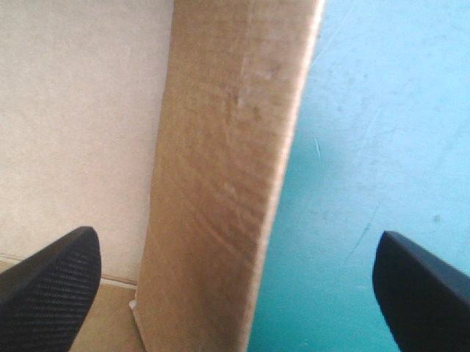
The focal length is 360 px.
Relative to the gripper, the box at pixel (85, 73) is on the left.
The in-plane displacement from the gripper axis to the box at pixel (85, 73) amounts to 8.1 cm to the left and 4.7 cm up.
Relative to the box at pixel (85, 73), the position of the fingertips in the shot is lower.
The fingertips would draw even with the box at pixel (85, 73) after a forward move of 9.6 cm.
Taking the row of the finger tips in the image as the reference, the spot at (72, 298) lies below it.
